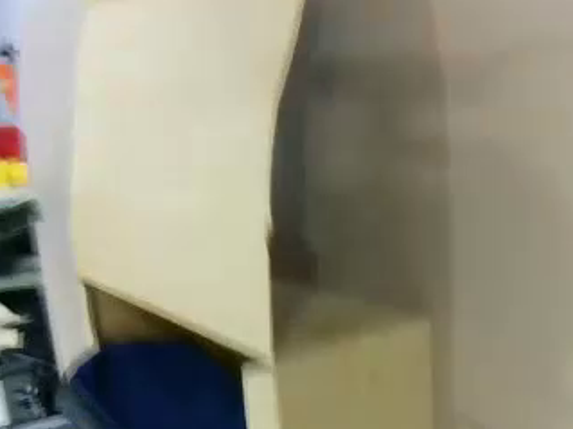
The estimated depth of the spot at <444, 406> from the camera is 0.277 m.
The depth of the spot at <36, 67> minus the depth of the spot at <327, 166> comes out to 0.454 m.
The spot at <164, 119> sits 0.307 m from the camera.
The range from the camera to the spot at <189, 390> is 0.382 m.
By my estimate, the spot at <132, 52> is 0.350 m from the camera.
